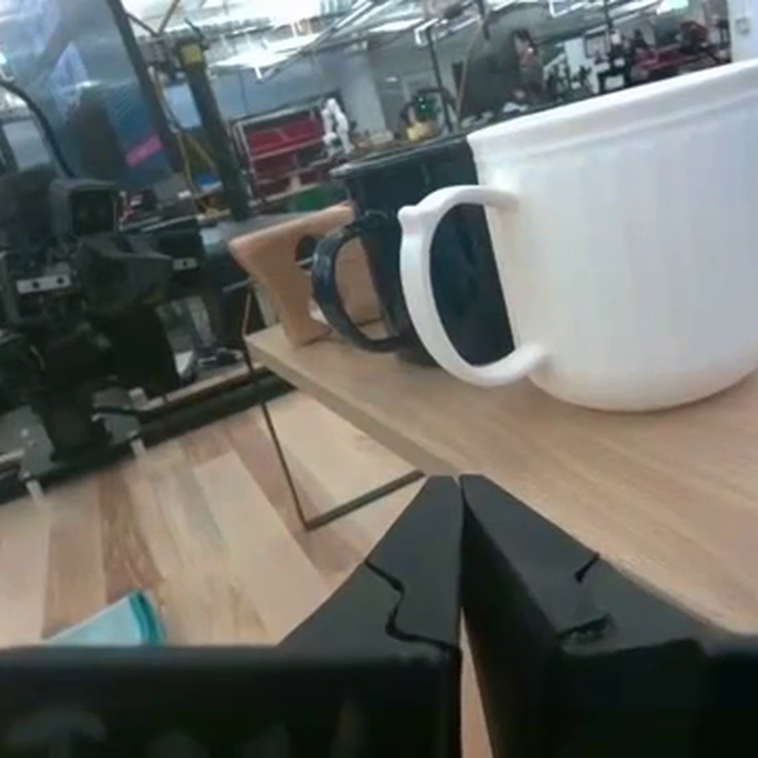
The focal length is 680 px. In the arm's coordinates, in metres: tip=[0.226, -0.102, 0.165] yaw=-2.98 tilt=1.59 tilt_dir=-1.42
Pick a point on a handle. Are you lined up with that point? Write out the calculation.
Handle: pixel (420, 217)
Where the gripper would land, going straight down: (493, 709)
Error right in the picture ≈ 0.005 m, after correcting for the viewing angle (in raw pixels, the point is left of the landing spot)
Error up in the picture ≈ 0.088 m
Picture right, in the arm's axes = (cos(yaw), sin(yaw)) = (cos(-2.98), sin(-2.98)) = (-0.987, -0.161)
Picture up, in the arm's axes = (-sin(yaw), cos(yaw)) = (0.161, -0.987)
Move = error right × picture right + error up × picture up = 0.005 × (-0.987, -0.161) + 0.088 × (0.161, -0.987) = (0.009, -0.088) m
New position = tip + move = (0.226, -0.102) + (0.009, -0.088) = (0.235, -0.190) m
Length of the move = √(0.009² + (-0.088)²) = 0.088 m
Lined up (within 0.02 m)? 0.088 ≥ 0.02, so no
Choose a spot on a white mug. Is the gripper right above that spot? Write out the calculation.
White mug: pixel (626, 177)
Where the gripper would land, going straight down: (493, 709)
Error right in the picture ≈ 0.058 m
Error up in the picture ≈ 0.082 m
Picture right, in the arm's axes = (cos(yaw), sin(yaw)) = (cos(-2.98), sin(-2.98)) = (-0.987, -0.161)
Picture up, in the arm's axes = (-sin(yaw), cos(yaw)) = (0.161, -0.987)
Move = error right × picture right + error up × picture up = 0.058 × (-0.987, -0.161) + 0.082 × (0.161, -0.987) = (-0.044, -0.090) m
New position = tip + move = (0.226, -0.102) + (-0.044, -0.090) = (0.182, -0.192) m
Length of the move = √((-0.044)² + (-0.090)²) = 0.100 m
Lined up (within 0.02 m)? 0.100 ≥ 0.02, so no
